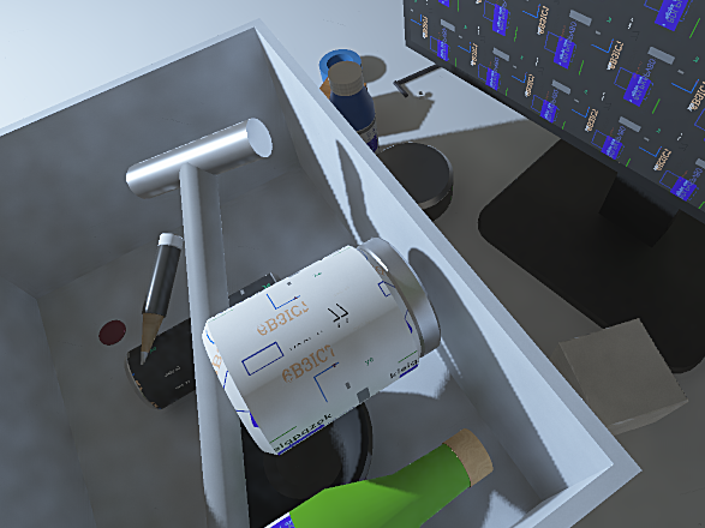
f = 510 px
how far away is the jar @ (x=321, y=342) from the marker @ (x=160, y=288)
Answer in a sentence.
The distance from the marker @ (x=160, y=288) to the jar @ (x=321, y=342) is 19.2 cm.
Please determine how far apart the surface at (x=581, y=310) and the coin @ (x=112, y=333) are. Answer in a sentence.
A straight line from the surface at (x=581, y=310) to the coin @ (x=112, y=333) would be 41.3 cm long.
Guess how far the surface at (x=181, y=289) is from the lens. Answer in a sentence.
The surface at (x=181, y=289) sits 48.8 cm from the camera.
Which is nearer in depth, the coin @ (x=112, y=333) or the jar @ (x=321, y=342)? Answer in a sentence.
Looking at the coin @ (x=112, y=333) and the jar @ (x=321, y=342), what sits nearer the lens is the jar.
Depth reading at the surface at (x=249, y=274)? Answer in a sentence.
The surface at (x=249, y=274) sits 48.7 cm from the camera.
